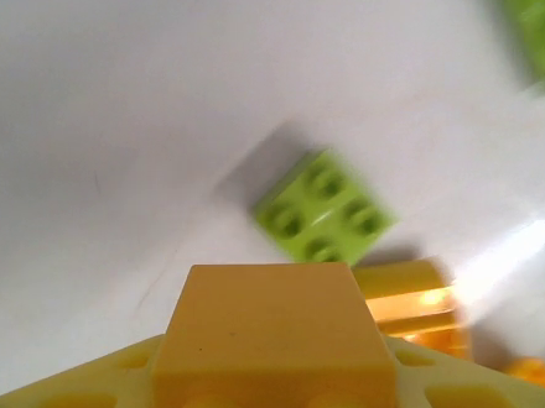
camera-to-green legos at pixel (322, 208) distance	14.7 centimeters
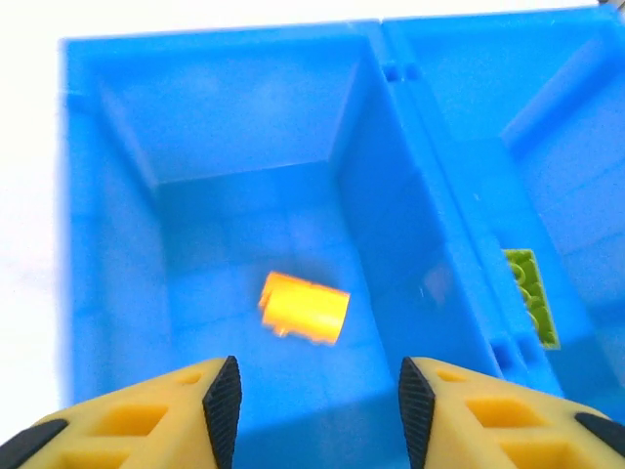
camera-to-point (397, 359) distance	22.3 centimeters
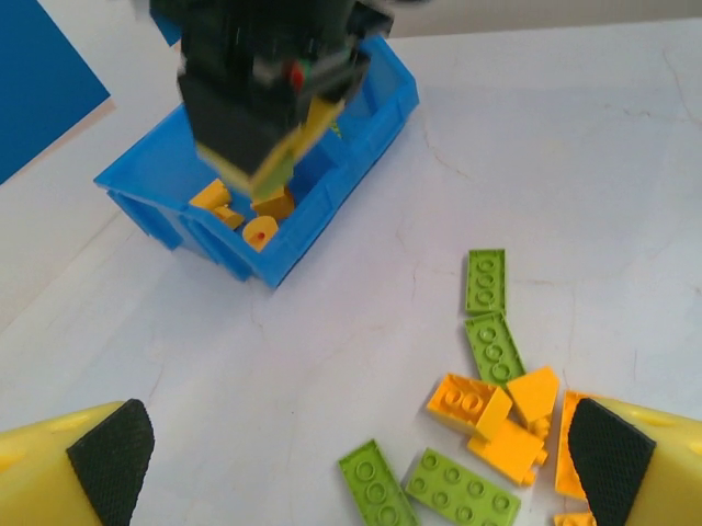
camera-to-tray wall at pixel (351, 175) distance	46.4 centimeters
